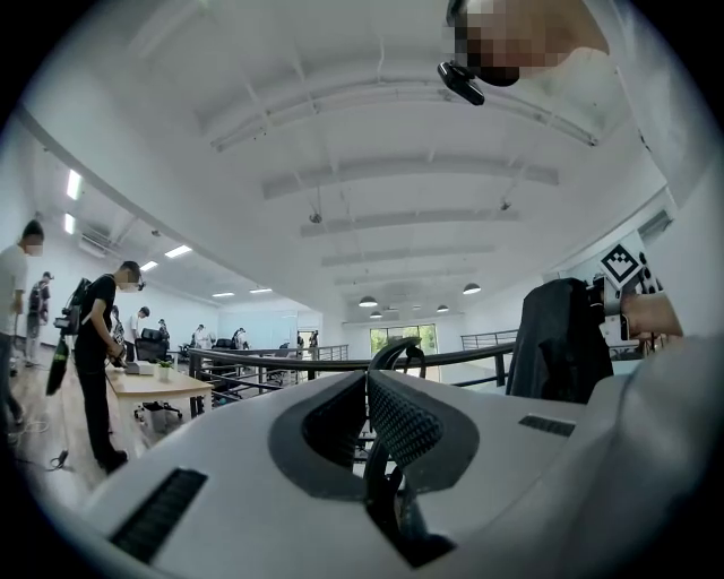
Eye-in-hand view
Is point (447, 217) more remote from the camera than point (482, 256)? no
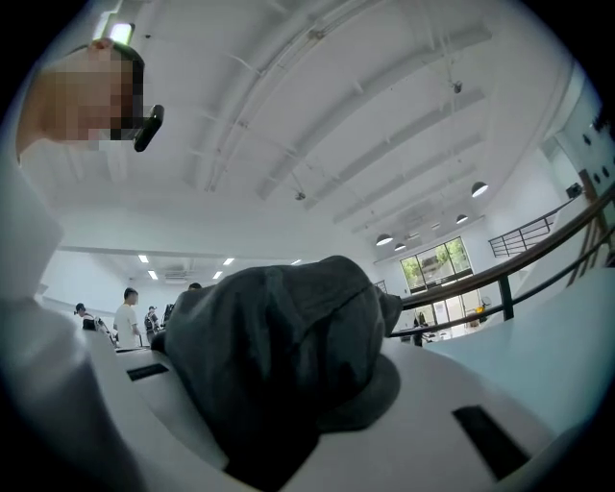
Is point (316, 167) more remote from the camera than point (349, 207)? no
